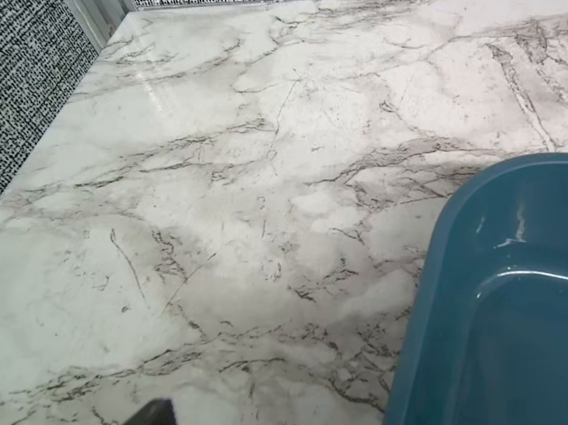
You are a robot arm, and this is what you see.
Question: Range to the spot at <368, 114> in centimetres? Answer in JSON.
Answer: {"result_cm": 25.3}

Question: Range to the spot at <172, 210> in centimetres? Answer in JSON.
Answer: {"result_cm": 24.5}

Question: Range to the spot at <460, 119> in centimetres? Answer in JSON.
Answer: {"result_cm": 23.2}

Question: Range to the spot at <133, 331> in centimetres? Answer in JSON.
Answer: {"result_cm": 20.9}

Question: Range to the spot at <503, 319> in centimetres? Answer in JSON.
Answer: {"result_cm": 16.4}

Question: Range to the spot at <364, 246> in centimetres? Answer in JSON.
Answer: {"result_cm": 20.2}

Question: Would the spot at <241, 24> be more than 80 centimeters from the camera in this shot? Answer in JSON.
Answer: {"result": false}

